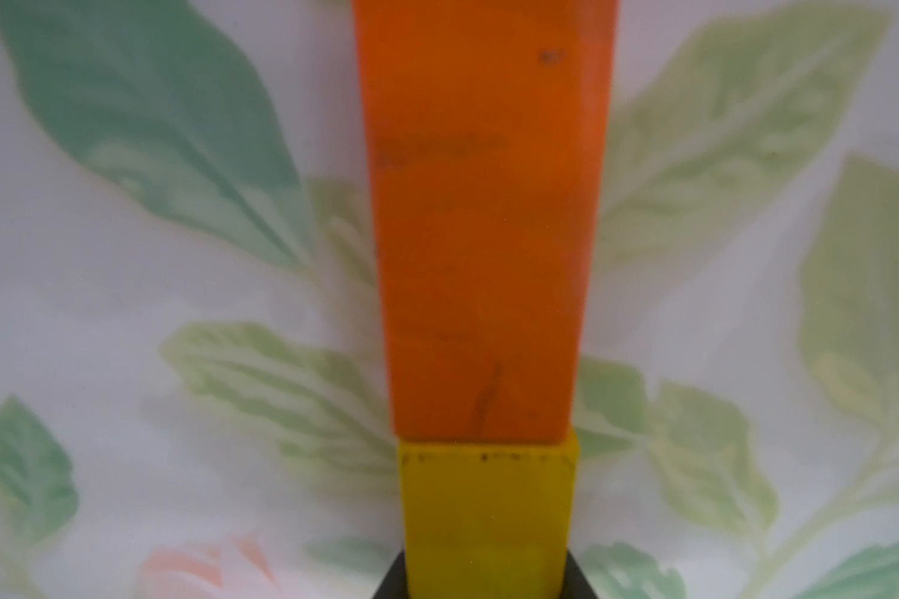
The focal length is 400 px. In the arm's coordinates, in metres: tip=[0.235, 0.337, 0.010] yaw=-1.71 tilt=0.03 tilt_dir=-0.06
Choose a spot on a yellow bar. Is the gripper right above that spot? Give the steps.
Yellow bar: at (488, 550)
Where the gripper would land: (487, 555)
Offset right in the picture ≈ 0.000 m
Offset up in the picture ≈ 0.019 m
Picture right, in the arm's axes = (cos(yaw), sin(yaw)) = (cos(-1.71), sin(-1.71)) = (-0.139, -0.990)
Picture up, in the arm's axes = (-sin(yaw), cos(yaw)) = (0.990, -0.139)
Move = offset right × picture right + offset up × picture up = 0.000 × (-0.139, -0.990) + 0.019 × (0.990, -0.139) = (0.019, -0.003) m
Target = tip + move = (0.235, 0.337) + (0.019, -0.003) = (0.254, 0.334) m
Distance to move = √(0.019² + (-0.003)²) = 0.019 m
Lined up (within 0.02 m)? 0.019 < 0.02, so yes
